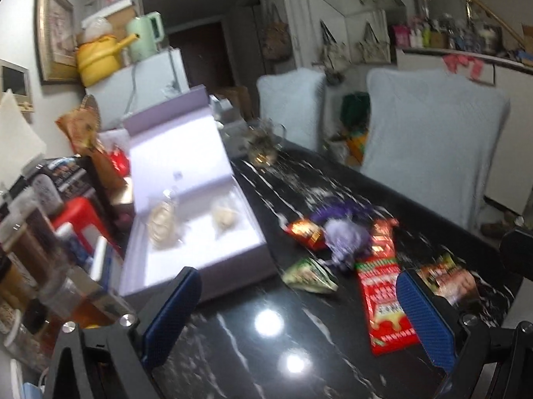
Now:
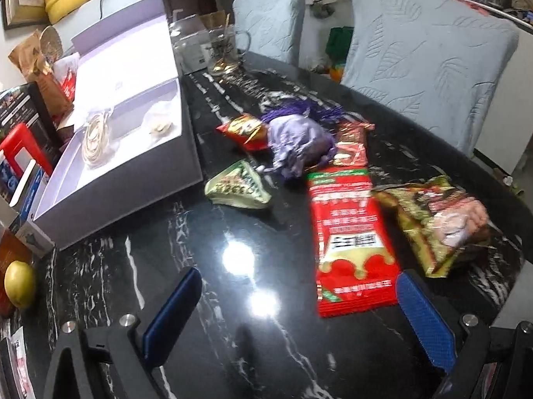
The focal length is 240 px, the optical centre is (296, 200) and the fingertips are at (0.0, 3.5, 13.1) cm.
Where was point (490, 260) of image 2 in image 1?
[483, 307]
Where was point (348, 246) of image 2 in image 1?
[387, 311]
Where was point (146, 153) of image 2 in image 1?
[233, 254]
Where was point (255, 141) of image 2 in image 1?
[315, 241]
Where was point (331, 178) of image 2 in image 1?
[372, 266]
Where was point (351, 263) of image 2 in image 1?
[390, 322]
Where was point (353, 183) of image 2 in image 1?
[387, 269]
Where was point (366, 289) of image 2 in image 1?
[401, 336]
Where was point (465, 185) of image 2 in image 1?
[466, 257]
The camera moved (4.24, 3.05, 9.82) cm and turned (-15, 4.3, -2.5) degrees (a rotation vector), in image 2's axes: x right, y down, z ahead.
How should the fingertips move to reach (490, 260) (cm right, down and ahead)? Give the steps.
In image 1: (483, 307)
Lens distortion: too large to triangulate
Depth by eye ≈ 14.5 cm
Right of the camera ≈ 16.1 cm
Down from the camera ≈ 5.0 cm
Offset = (right, down, depth) - fingertips = (16.1, 5.0, 14.5) - (0.0, 3.5, 13.1) = (16.1, 1.5, 1.4) cm
If I closed now, would that point be between the fingertips? no
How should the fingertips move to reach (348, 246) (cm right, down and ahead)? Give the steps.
In image 1: (387, 311)
Lens distortion: too large to triangulate
Depth by eye ≈ 16.1 cm
Right of the camera ≈ 3.6 cm
Down from the camera ≈ 3.2 cm
Offset = (right, down, depth) - fingertips = (3.6, 3.2, 16.1) - (0.0, 3.5, 13.1) = (3.6, -0.3, 3.0) cm
If I closed now, would that point be between the fingertips? no
